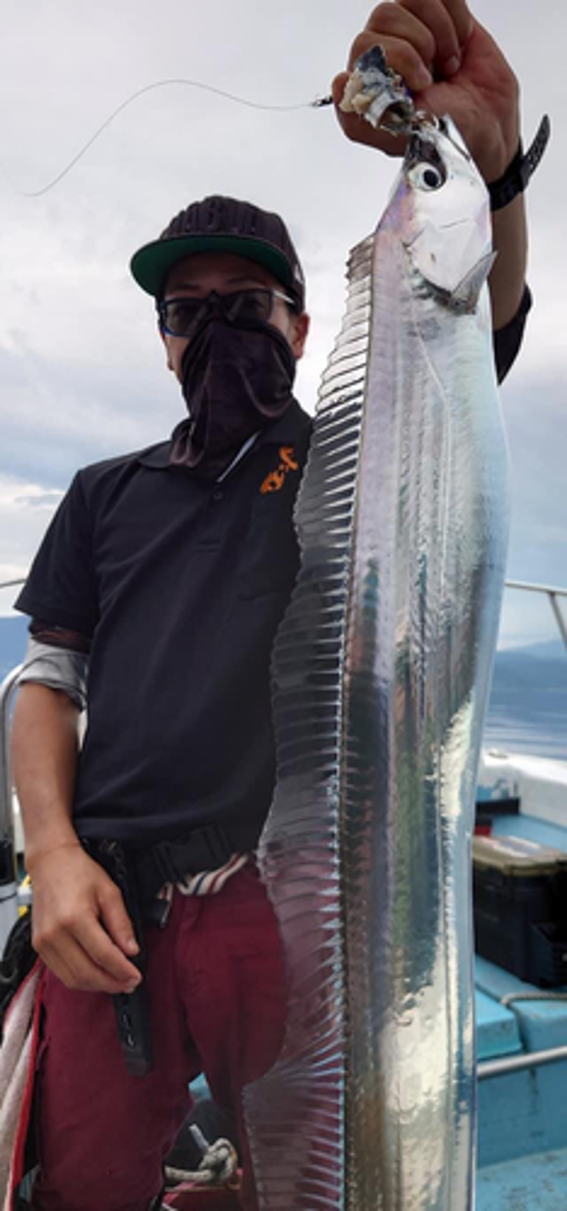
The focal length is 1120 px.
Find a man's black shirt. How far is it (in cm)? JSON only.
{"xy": [173, 630], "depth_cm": 114.3}
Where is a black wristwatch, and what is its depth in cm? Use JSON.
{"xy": [519, 170], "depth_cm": 99.6}
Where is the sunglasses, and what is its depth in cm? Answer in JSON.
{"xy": [219, 303], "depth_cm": 119.0}
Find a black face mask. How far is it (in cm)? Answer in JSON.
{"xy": [231, 391], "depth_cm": 119.2}
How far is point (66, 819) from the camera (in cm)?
115.5
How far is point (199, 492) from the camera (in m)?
1.223
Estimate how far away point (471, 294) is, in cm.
84.7
